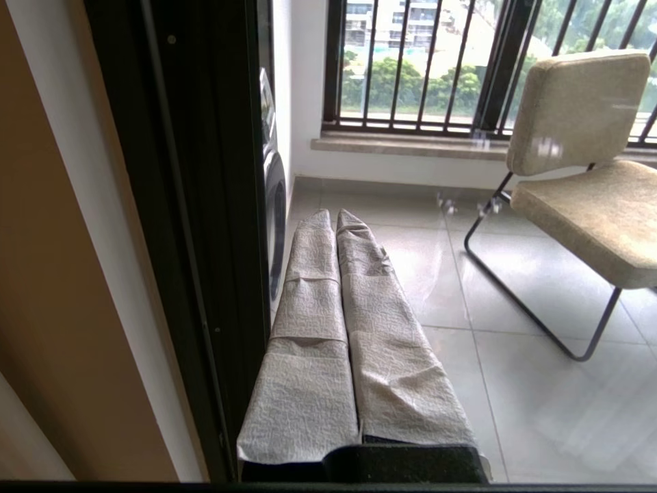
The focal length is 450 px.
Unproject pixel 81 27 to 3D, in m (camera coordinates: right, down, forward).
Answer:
(-0.184, -0.163, 0.321)

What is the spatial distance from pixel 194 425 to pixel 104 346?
307mm

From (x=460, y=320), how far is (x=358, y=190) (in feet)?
2.808

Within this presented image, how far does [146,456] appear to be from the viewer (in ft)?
1.918

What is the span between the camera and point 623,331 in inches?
64.04

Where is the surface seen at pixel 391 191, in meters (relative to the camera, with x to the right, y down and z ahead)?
(0.297, -0.261, 2.206)

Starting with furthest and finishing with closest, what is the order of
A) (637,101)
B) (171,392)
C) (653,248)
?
1. (637,101)
2. (653,248)
3. (171,392)

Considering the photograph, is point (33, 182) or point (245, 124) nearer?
point (33, 182)

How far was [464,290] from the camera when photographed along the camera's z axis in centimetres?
174.0

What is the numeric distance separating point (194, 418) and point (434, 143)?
1.727 metres

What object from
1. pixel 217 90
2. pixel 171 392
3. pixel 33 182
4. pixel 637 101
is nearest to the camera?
pixel 33 182

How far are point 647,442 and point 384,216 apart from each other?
47.33 inches

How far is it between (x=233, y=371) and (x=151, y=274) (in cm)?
27.1

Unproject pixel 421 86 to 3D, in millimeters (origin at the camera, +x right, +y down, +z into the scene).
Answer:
(399, -698, 2015)

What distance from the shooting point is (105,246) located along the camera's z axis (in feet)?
1.251

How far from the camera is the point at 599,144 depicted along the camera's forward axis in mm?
1700

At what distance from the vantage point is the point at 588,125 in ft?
5.352

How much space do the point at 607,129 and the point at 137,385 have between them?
179.0 cm

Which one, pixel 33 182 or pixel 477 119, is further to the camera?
pixel 477 119

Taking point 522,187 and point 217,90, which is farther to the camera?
point 522,187

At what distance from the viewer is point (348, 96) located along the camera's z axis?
204.8cm

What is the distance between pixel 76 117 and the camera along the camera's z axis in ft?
1.074

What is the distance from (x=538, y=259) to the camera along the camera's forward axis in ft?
6.132
